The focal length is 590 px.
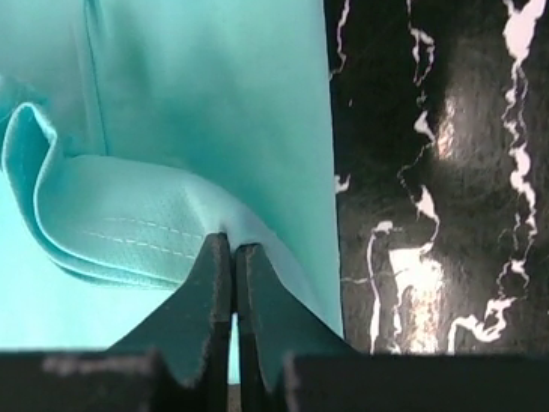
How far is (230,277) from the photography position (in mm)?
116

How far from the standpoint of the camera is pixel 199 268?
0.120 m

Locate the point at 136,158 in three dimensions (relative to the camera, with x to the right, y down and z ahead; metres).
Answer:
(-0.063, -0.021, 0.263)

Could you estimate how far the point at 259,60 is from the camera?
0.773 feet

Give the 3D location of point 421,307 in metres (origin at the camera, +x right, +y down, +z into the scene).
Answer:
(0.065, 0.045, 0.267)

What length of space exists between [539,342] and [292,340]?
21.1 centimetres

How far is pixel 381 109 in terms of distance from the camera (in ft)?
0.810

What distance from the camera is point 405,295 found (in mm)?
267

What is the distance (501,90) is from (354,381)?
0.738 ft

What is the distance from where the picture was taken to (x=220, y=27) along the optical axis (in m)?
0.234

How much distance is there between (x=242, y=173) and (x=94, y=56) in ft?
0.277

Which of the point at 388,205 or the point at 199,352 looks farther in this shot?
the point at 388,205

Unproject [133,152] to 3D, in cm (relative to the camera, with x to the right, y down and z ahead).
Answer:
(-6.4, -2.4, 26.2)

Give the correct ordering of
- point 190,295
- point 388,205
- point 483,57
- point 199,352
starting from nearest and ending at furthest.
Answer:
point 199,352
point 190,295
point 483,57
point 388,205

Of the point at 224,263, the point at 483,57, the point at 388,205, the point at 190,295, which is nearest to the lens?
the point at 190,295

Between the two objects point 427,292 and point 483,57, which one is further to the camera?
point 427,292

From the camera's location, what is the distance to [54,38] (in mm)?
255

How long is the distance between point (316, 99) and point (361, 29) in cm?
3.5

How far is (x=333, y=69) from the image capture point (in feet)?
0.808

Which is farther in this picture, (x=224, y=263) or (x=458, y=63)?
(x=458, y=63)

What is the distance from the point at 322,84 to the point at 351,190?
49 mm

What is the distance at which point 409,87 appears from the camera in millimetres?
242

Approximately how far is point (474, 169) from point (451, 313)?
0.065 m
